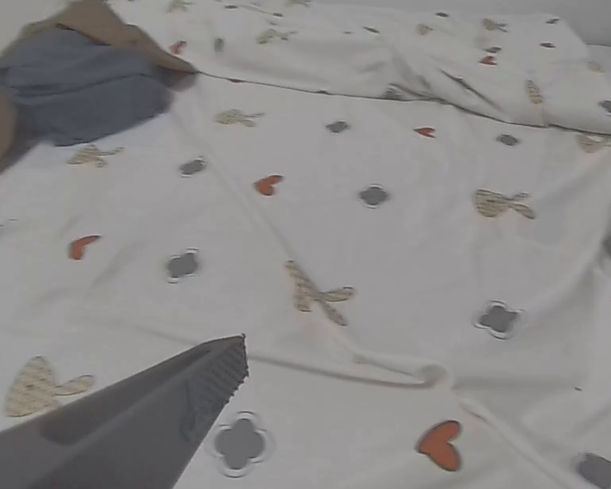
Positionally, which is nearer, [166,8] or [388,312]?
[388,312]

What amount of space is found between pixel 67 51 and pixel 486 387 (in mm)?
769

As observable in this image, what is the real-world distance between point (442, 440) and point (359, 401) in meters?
0.069

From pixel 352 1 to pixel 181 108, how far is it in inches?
28.11

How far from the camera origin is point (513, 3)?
990 millimetres

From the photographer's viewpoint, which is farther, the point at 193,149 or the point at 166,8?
the point at 166,8

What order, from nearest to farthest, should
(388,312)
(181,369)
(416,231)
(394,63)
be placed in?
(181,369) → (388,312) → (416,231) → (394,63)

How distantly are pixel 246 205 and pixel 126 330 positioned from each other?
0.664 ft

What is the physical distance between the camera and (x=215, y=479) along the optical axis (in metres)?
0.292

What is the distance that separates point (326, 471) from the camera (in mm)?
288

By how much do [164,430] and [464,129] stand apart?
65.0cm

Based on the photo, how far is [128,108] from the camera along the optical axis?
0.687m

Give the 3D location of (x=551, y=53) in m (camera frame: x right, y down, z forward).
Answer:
(0.546, -0.422, 0.746)

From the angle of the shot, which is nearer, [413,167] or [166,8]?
[413,167]

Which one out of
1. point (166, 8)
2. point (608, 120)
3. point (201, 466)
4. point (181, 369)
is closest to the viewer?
point (181, 369)

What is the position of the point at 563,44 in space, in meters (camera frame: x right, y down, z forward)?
(0.598, -0.463, 0.765)

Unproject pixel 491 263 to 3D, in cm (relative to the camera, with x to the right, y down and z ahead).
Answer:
(19.2, 2.6, 40.9)

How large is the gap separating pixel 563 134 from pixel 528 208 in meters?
0.248

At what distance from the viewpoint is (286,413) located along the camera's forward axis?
1.063 feet

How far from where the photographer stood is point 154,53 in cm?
74.6

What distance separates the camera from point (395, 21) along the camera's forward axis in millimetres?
955

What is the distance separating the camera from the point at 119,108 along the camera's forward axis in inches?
26.51

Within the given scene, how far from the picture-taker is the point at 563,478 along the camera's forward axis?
24.2cm
